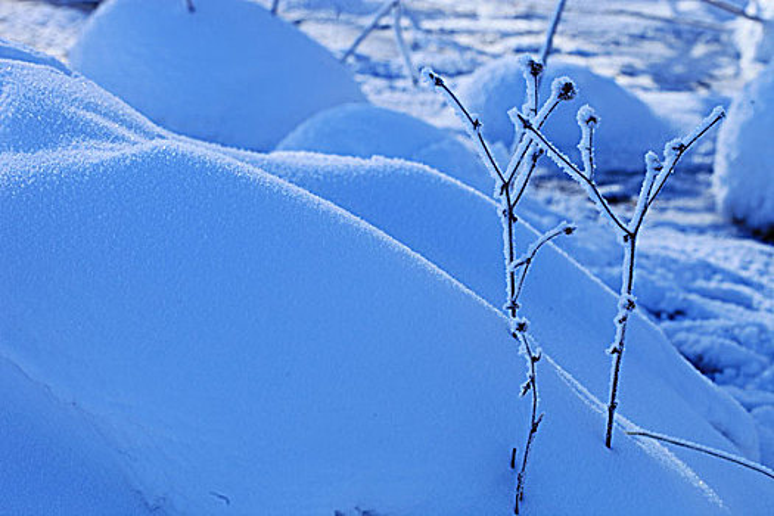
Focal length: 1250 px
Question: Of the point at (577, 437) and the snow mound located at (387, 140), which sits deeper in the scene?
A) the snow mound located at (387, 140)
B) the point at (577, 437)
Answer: A)

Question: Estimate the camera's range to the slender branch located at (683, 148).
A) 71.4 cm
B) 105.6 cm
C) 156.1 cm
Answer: B)

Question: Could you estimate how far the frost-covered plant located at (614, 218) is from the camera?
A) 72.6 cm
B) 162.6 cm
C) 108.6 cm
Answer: C)

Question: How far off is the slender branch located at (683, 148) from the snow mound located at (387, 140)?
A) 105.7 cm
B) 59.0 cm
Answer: A)

